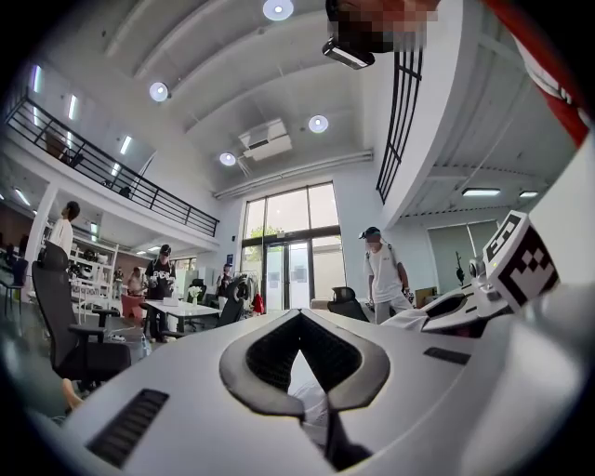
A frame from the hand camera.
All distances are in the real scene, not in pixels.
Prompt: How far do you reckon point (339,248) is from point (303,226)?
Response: approximately 133 cm

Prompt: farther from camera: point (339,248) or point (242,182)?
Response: point (242,182)

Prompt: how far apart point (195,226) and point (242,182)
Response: approximately 244 cm

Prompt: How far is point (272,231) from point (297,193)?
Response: approximately 162 cm

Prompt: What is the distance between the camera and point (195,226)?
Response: approximately 440 cm

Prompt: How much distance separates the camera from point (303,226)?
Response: approximately 446 cm

